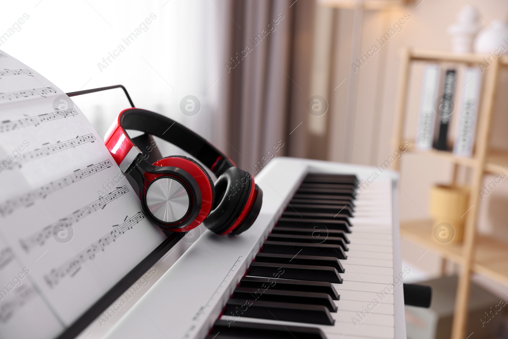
**At what distance from the camera does the headphone headband at (163, 132) appear in inches?**
approx. 28.7 inches

**How far is the black piano key at (279, 311) from me, looking through this camera in inches?**
approx. 21.9 inches

**How far would I have to move to get from the red and black headphones at (185, 178) to the headphone headband at (163, 132) in a straight line in inches?**
approx. 5.6 inches

**From the camera, how far is the red and black headphones at (185, 178) in inches?**
approx. 23.7 inches

**If I'm looking through this camera, how far away is the red glossy ear cup at (178, 194) in inches?**
approx. 24.1 inches

**what is distance of the surface at (107, 290) to the camera
Measure in inches.**
approx. 21.2 inches

**Let me know whether the surface at (147, 235) is farther from the camera than 50 inches. True or false?**
false

